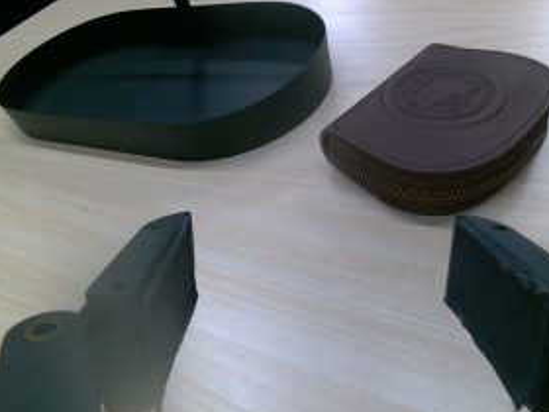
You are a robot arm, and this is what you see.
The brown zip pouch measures 107 mm across.
